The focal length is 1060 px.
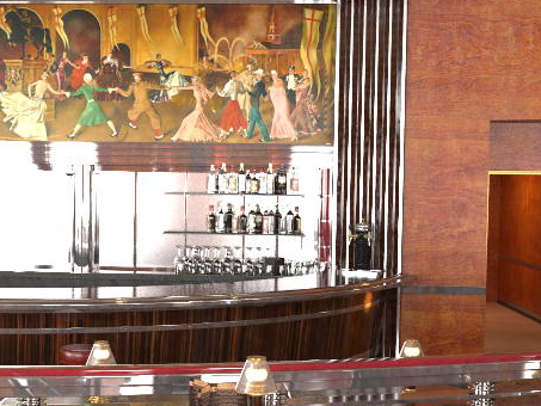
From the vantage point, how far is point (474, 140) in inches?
392

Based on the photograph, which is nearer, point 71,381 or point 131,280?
point 71,381

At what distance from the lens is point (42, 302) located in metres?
7.14

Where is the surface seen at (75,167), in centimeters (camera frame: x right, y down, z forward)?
(-188, -34, 1013)

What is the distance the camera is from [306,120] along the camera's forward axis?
1018 centimetres

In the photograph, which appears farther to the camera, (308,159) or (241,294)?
(308,159)

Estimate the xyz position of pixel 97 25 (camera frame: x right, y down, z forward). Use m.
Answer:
(-1.66, -1.71, 10.10)

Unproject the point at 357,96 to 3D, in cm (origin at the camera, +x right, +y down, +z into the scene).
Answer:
(80, -99, 1004)

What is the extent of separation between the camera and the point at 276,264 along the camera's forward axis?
1001 centimetres

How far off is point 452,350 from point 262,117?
2.79 metres

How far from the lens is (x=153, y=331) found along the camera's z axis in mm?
7620

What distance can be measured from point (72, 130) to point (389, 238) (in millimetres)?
3179

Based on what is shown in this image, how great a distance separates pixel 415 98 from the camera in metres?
9.92

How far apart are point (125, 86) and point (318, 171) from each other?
2.03m

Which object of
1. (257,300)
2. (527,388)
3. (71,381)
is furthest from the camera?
(257,300)

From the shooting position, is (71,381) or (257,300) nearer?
(71,381)

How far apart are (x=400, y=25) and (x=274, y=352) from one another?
341 centimetres

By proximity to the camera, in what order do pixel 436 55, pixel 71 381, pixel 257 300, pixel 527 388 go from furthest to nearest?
1. pixel 436 55
2. pixel 257 300
3. pixel 527 388
4. pixel 71 381

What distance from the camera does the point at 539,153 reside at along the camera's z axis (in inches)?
410

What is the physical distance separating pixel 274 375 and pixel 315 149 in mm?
6648

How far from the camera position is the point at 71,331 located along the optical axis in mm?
7374

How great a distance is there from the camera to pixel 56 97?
398 inches

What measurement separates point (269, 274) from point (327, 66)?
2.04 meters
